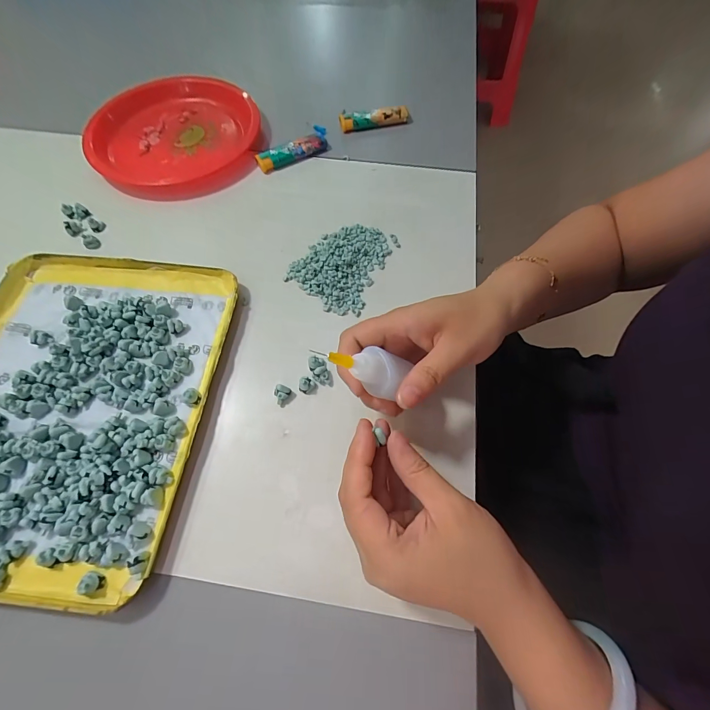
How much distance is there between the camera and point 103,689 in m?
0.29

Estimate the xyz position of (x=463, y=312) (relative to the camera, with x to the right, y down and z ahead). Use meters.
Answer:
(0.066, -0.026, 0.213)

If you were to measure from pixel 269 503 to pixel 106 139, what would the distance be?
0.41 m

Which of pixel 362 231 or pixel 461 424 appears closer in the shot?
pixel 461 424

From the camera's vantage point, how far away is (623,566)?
0.24 metres

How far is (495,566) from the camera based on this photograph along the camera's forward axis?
0.17 meters

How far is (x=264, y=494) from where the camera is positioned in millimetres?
234

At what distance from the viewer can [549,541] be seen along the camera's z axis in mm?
270

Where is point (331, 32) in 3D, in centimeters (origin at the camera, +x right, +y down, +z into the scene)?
(-4.2, -56.8, 61.8)

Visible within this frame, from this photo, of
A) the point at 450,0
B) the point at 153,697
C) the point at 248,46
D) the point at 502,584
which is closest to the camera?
the point at 502,584

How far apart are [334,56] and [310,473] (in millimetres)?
831

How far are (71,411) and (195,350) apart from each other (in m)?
0.09

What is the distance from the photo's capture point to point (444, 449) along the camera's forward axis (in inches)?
9.84

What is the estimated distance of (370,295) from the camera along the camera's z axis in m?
0.31

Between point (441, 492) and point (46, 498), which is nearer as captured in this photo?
point (441, 492)

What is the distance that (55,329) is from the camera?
288mm

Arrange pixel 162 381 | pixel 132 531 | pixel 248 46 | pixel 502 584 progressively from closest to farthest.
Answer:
1. pixel 502 584
2. pixel 132 531
3. pixel 162 381
4. pixel 248 46

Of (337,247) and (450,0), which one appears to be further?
(450,0)

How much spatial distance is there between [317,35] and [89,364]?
27.75 inches

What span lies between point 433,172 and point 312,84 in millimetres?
652

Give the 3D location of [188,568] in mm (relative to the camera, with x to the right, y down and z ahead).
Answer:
(-103, 132, 217)

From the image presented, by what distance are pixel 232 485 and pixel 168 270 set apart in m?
0.19

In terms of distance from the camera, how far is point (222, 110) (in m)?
0.42
